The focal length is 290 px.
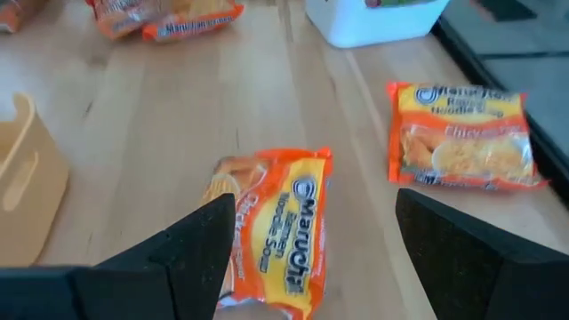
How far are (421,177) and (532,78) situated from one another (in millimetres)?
2069

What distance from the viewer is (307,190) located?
0.23 m

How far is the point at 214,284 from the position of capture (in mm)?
86

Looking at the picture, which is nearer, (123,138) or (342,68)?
(123,138)

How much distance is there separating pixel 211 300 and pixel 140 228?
192 mm

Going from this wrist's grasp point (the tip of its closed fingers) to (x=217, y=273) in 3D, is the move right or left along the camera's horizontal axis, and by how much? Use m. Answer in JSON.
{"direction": "left", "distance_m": 0.031}

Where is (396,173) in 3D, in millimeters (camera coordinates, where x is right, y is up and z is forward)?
(111, -14, 288)

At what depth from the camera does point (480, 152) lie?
270mm

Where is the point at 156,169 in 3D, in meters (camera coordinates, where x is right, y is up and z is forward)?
(-0.124, -0.009, 0.281)

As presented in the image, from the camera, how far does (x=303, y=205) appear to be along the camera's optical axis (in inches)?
8.77

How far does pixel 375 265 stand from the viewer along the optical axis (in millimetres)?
239

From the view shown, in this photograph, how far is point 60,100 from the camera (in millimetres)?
327

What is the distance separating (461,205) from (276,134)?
0.20m

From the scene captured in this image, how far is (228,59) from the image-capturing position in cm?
38.9

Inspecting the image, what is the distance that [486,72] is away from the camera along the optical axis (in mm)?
375

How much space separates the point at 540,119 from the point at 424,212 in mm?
350

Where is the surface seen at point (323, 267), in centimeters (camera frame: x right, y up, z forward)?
(2.8, -7.7, 20.7)

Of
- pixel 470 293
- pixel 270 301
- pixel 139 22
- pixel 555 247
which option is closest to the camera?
pixel 470 293

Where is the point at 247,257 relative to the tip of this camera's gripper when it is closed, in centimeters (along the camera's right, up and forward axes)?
(-3.6, -5.0, 9.3)

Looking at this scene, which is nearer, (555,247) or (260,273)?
(260,273)

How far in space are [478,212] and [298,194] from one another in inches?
7.07

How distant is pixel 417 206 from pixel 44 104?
395 mm

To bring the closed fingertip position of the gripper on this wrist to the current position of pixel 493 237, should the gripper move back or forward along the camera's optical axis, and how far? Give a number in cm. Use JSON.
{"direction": "back", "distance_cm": 4.2}

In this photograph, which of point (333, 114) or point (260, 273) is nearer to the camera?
point (260, 273)

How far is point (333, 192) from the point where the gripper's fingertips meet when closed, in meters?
0.17

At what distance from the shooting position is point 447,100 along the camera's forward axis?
300 mm

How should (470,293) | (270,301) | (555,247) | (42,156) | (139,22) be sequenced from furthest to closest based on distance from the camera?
1. (139,22)
2. (555,247)
3. (42,156)
4. (270,301)
5. (470,293)
